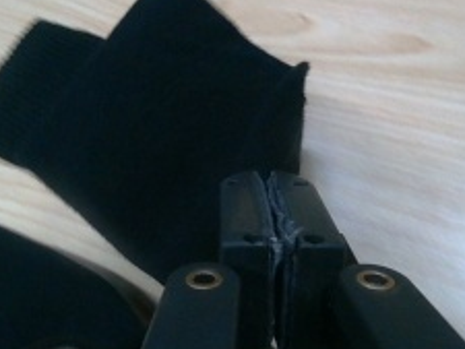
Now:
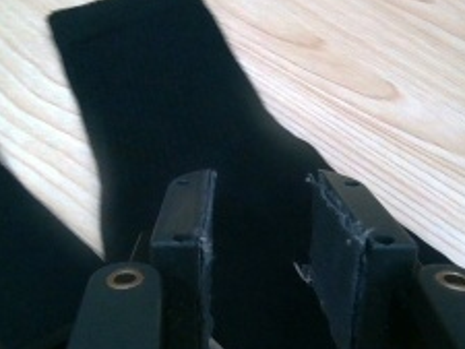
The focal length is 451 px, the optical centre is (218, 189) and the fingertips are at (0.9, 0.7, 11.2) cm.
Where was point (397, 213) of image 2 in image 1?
[334, 131]
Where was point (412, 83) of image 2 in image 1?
[320, 7]
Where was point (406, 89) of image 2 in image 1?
[316, 14]
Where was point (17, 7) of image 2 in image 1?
out of view
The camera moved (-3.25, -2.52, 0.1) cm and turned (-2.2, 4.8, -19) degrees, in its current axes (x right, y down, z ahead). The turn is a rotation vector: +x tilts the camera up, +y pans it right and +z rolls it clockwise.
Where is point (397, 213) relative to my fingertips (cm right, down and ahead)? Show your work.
Same point in image 1: (334, 131)
Lens distortion: small
With the camera's turn undone = (334, 131) rotated by (2.2, -4.8, 19) degrees = (311, 149)
Shift in x = 311 − 397 = -86 px
Pixels from centre = 311 − 218 = 93 px
Depth = (focal length × move right − pixels from centre × move ahead) / shift = (451 × (-3.25) − 93 × 0.1) / (-86) = (-1465.75 − 9.3) / (-86) = -1475.05 / (-86) = 17.2 cm
Right of the camera = (x − centre x) × depth / focal length = (397 − 218) × 17.2 / 451 = 6.8 cm
Down from the camera = (y − centre y) × depth / focal length = (213 − 189) × 17.2 / 451 = 0.9 cm
Offset = (right, down, depth) − fingertips = (6.8, 0.9, 17.2) − (0.9, 0.7, 11.2) = (5.9, 0.2, 6.0) cm
Between the fingers? no
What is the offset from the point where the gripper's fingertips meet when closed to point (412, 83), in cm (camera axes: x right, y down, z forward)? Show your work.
Same point in image 1: (320, 7)
Lens distortion: small
With the camera's turn undone = (320, 7) rotated by (2.2, -4.8, 19) degrees = (339, 28)
Shift in x = 339 − 412 = -73 px
Pixels from centre = 339 − 218 = 121 px
Depth = (focal length × move right − pixels from centre × move ahead) / shift = (451 × (-3.25) − 121 × 0.1) / (-73) = (-1465.75 − 12.1) / (-73) = -1477.85 / (-73) = 20.2 cm
Right of the camera = (x − centre x) × depth / focal length = (412 − 218) × 20.2 / 451 = 8.7 cm
Down from the camera = (y − centre y) × depth / focal length = (83 − 189) × 20.2 / 451 = -4.7 cm
Offset = (right, down, depth) − fingertips = (8.7, -4.7, 20.2) − (0.9, 0.7, 11.2) = (7.8, -5.4, 9.0) cm
Between the fingers? no
